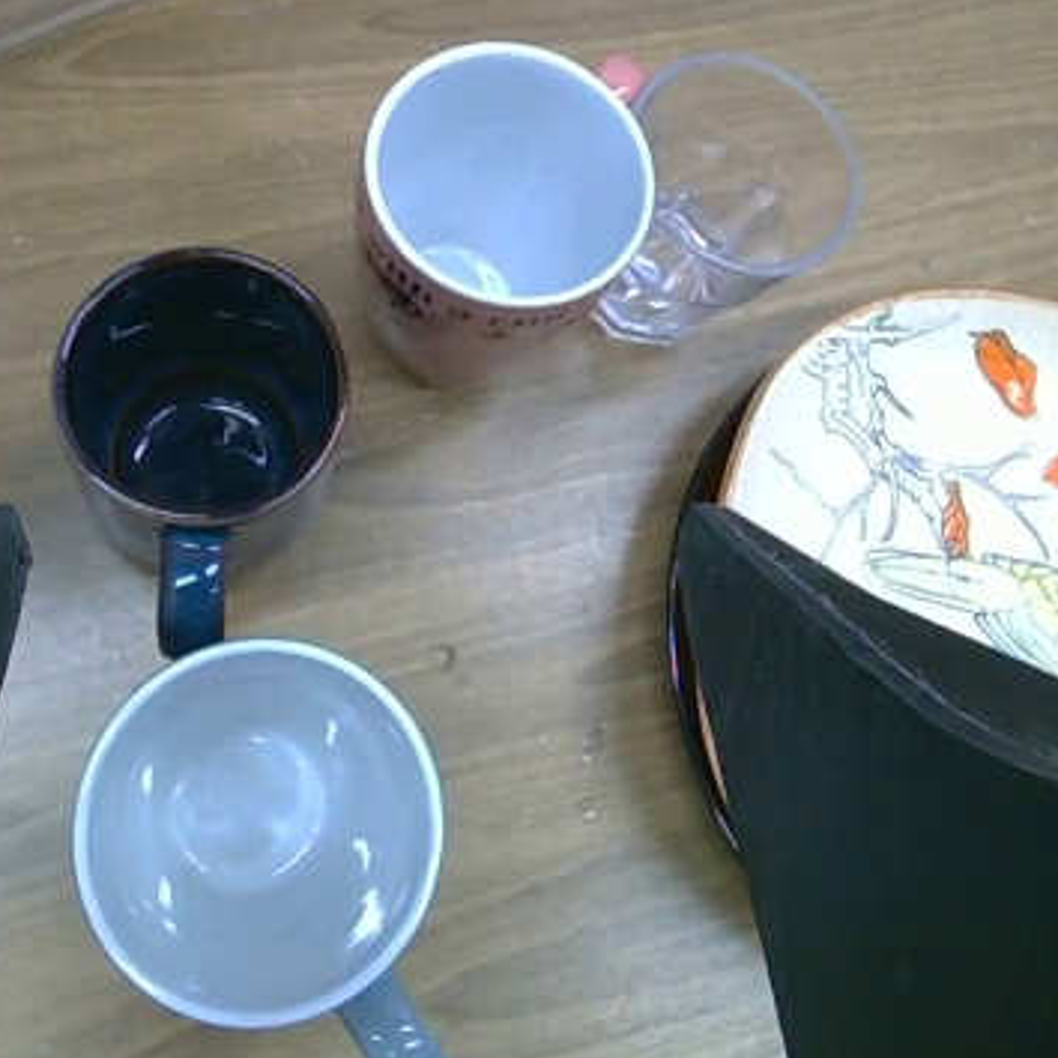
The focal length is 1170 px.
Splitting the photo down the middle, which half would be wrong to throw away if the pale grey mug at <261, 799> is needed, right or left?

left

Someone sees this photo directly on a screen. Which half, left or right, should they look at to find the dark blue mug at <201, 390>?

left

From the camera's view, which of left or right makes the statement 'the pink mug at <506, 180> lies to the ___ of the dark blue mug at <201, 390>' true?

right

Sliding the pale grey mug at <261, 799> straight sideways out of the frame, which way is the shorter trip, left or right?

left

